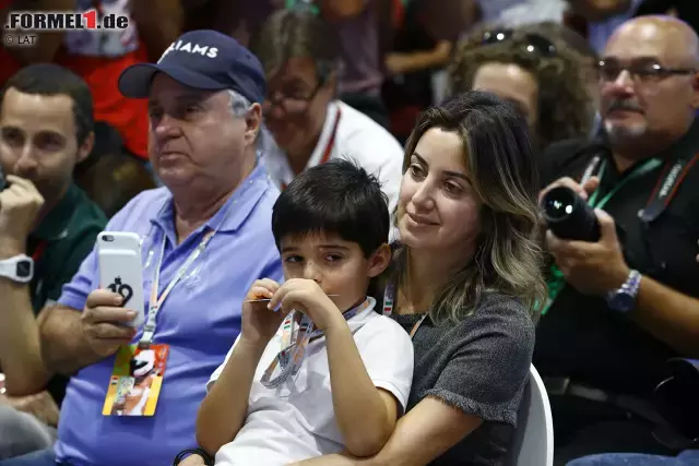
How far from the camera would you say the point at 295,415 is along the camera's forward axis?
3.92 m

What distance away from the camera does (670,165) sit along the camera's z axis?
19.1ft

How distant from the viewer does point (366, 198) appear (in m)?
4.05

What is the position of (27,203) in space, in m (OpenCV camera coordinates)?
(-0.89, -0.08, 5.67)

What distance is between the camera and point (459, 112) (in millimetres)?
4086

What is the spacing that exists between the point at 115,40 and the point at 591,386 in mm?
3071

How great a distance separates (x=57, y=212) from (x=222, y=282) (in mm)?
1287

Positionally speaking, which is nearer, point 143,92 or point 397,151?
point 143,92

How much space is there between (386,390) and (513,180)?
55 centimetres

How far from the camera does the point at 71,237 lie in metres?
5.97

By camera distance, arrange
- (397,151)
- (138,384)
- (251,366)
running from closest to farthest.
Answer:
(251,366) < (138,384) < (397,151)

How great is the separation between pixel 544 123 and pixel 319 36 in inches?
37.0

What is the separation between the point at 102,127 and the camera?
23.4ft

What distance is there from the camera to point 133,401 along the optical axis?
4809mm

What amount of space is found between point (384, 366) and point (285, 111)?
376 centimetres

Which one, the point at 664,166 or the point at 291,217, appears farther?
the point at 664,166

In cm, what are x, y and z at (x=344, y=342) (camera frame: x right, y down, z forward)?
(-1, 20, 367)

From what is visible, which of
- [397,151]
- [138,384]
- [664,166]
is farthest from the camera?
[397,151]

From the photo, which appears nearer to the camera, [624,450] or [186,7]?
[624,450]

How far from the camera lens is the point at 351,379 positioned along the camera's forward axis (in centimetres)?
363

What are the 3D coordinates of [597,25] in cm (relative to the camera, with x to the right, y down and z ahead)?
(110, -92, 905)

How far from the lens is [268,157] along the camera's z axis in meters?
7.86

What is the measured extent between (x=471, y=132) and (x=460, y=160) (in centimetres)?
6
